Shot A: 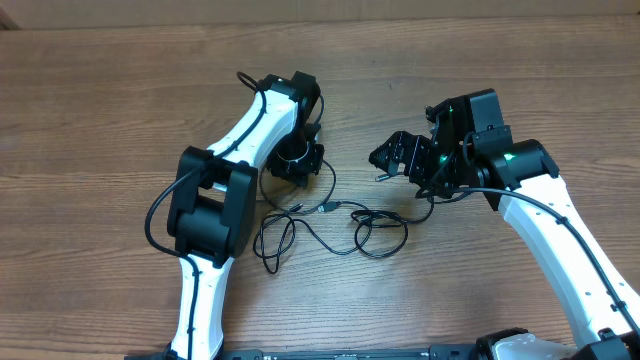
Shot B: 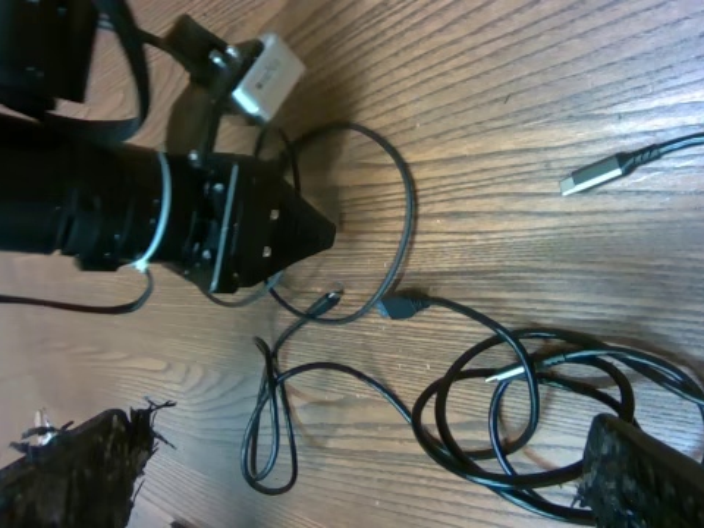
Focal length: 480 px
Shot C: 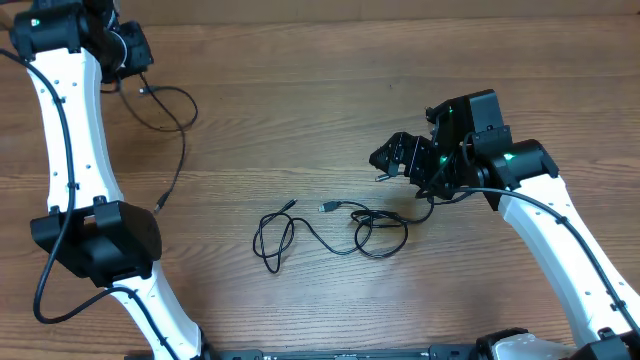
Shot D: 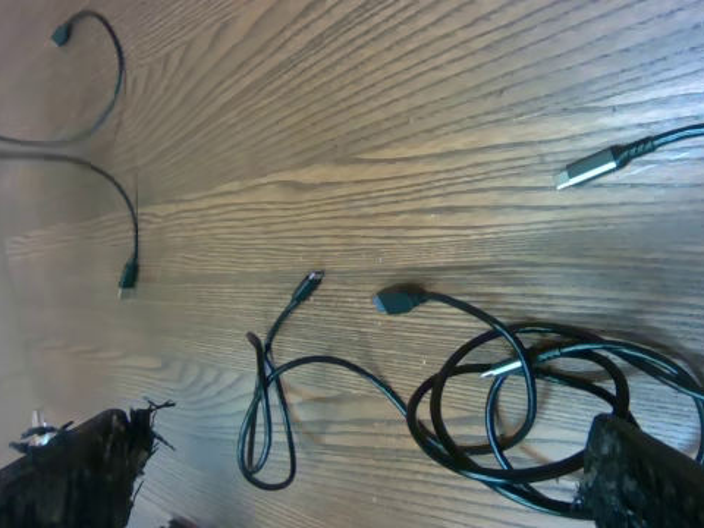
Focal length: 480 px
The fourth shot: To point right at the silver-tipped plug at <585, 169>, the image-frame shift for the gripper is up.
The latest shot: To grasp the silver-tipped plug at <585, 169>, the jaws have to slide right.
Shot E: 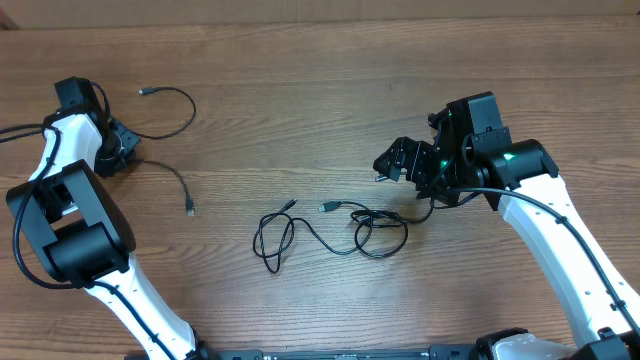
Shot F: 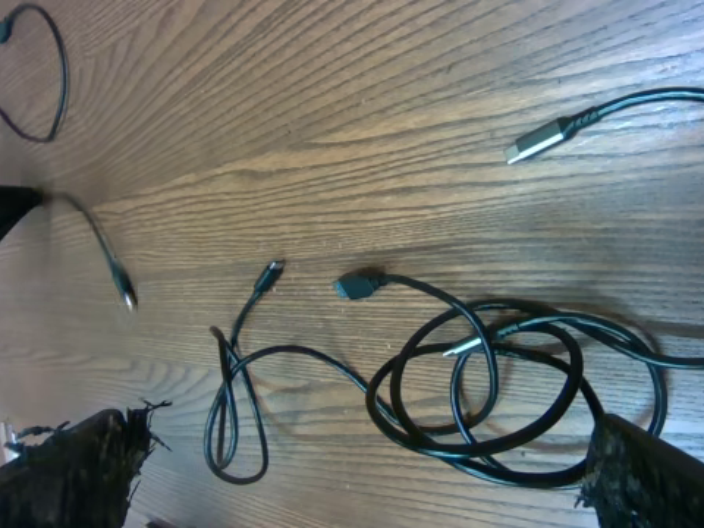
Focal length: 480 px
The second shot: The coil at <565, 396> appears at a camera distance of 249 mm.
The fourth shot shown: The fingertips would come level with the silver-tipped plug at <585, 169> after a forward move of 144 mm.
